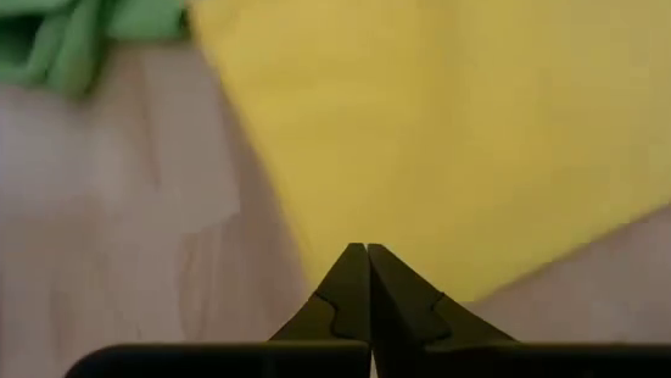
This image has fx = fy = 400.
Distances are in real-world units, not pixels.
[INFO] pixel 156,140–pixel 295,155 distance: 4in.
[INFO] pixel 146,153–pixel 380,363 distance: 7in.
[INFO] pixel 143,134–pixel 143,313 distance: 4in.
